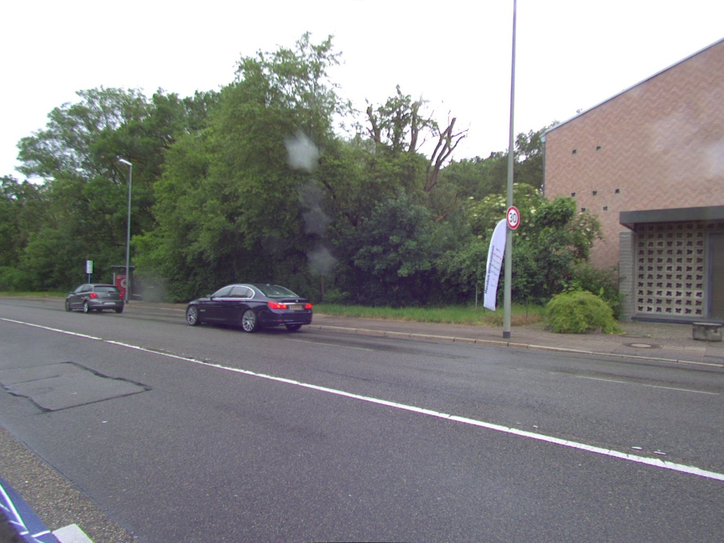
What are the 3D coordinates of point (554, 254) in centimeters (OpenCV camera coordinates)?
(730, -60, 1709)

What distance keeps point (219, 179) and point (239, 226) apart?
13.9 feet

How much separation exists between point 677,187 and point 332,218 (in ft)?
50.3

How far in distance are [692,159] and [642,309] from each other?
725 cm

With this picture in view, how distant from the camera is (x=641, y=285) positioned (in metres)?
17.4

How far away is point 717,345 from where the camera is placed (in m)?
10.6

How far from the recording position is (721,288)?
15870 millimetres

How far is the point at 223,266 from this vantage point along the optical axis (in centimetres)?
2960

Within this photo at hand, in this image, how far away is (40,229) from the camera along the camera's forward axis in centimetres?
5446

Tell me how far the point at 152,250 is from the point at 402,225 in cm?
2386

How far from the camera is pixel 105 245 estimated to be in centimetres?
5049

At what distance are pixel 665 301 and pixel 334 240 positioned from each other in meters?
13.4

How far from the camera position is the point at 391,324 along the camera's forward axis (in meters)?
16.2

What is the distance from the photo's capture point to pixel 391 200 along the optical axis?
21.1 meters

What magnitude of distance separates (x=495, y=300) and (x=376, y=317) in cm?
476

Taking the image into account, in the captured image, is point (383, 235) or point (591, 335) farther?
point (383, 235)

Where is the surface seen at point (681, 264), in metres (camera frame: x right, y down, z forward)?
(11.76, -0.27, 16.61)

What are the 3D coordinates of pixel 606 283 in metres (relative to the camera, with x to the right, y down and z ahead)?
(9.17, 0.44, 16.92)

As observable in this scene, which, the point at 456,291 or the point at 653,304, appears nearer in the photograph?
the point at 653,304

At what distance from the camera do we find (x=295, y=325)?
1241 centimetres

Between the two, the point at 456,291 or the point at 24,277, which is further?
the point at 24,277

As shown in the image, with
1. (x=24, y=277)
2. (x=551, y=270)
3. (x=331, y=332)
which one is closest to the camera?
(x=331, y=332)

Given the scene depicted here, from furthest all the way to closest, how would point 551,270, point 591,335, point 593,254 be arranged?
point 593,254 > point 551,270 > point 591,335
